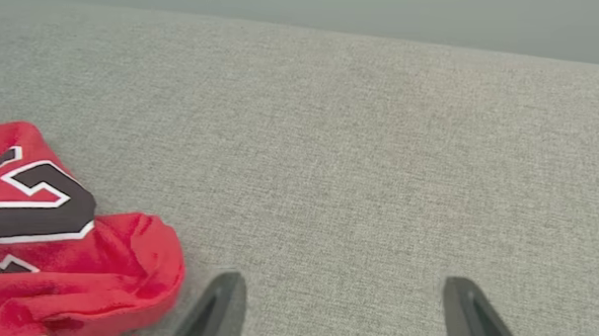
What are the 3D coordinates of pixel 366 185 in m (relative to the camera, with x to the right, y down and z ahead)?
(0.036, 0.010, 0.262)

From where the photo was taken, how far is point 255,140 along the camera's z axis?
29.3cm

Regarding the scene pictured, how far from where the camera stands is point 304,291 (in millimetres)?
217

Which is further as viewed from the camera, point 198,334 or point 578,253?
point 578,253

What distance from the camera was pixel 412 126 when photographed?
299 mm

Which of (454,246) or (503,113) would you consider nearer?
(454,246)

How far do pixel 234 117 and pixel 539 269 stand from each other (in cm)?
19.0

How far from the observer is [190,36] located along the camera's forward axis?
395 millimetres

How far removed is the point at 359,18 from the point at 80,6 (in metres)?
0.306

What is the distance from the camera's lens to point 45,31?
1.332 feet

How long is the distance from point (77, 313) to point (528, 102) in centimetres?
28.3

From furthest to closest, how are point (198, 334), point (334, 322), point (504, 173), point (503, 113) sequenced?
point (503, 113) → point (504, 173) → point (334, 322) → point (198, 334)

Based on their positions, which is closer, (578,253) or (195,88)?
(578,253)

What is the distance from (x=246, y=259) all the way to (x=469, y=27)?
17.87 inches

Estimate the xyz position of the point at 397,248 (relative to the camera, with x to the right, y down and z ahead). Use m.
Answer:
(0.047, 0.039, 0.232)

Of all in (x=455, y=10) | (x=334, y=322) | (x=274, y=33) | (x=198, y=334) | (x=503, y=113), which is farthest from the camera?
(x=455, y=10)

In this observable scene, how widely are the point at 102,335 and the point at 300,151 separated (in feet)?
0.469

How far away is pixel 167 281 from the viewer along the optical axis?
0.649 ft

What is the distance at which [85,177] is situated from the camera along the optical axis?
10.86 inches

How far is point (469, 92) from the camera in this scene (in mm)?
329

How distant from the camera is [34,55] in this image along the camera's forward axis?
376mm

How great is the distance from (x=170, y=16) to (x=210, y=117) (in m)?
0.158

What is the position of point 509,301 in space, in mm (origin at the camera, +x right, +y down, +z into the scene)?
(93, 59, 210)
